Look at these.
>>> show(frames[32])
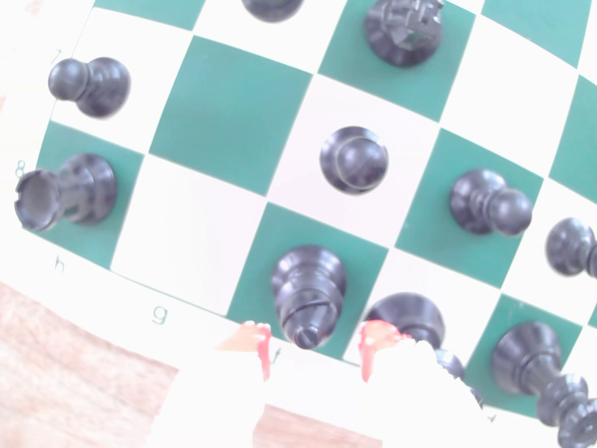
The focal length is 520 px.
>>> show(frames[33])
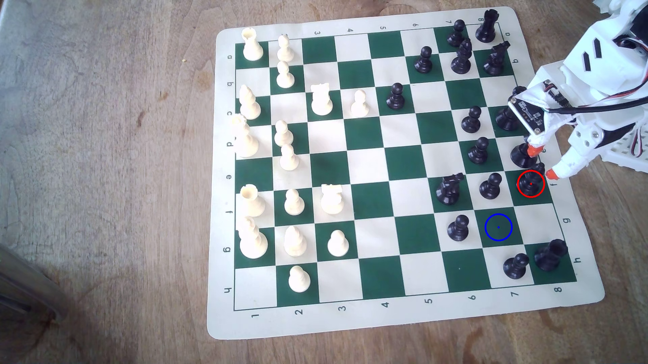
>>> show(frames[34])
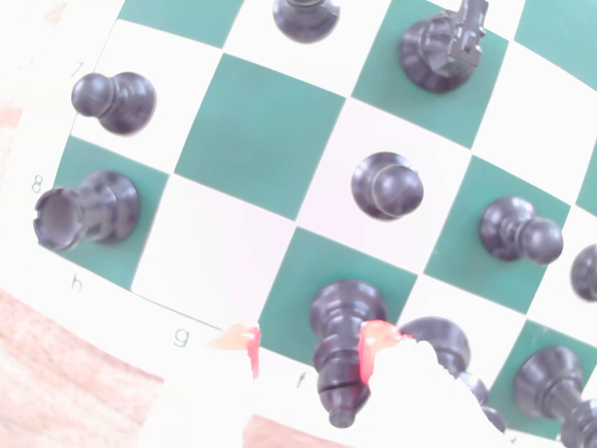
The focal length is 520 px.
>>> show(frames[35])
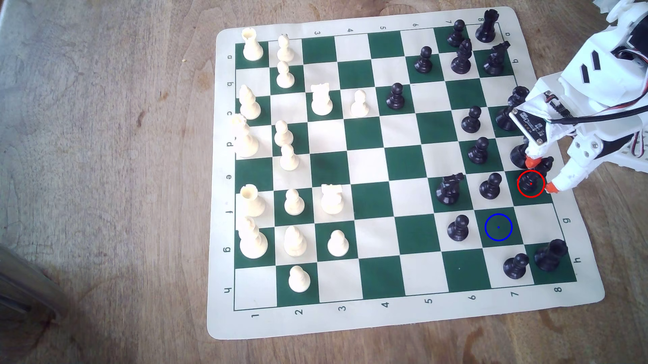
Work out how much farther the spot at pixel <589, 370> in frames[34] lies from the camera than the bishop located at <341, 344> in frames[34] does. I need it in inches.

Around 1.1 inches

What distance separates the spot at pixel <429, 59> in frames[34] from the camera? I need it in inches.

Around 4.5 inches

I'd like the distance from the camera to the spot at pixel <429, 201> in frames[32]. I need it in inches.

Around 5.5 inches

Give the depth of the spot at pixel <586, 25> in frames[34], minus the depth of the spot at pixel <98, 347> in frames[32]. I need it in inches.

-1.0 inches

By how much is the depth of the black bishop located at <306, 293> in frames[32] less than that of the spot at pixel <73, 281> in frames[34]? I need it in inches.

0.9 inches

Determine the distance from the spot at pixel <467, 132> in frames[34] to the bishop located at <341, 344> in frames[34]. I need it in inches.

Around 2.7 inches

